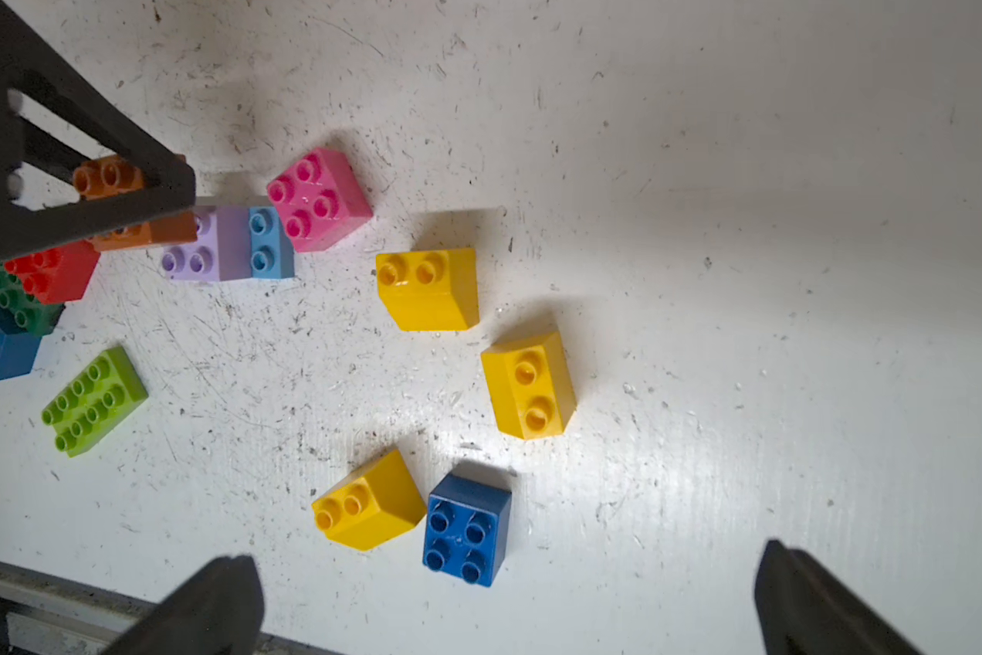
**Question:** will need to grip the blue brick at [468, 507], how wide is it
Roughly is fine. Answer in a sentence.
**Answer:** The blue brick at [468, 507] is roughly 0.03 metres across.

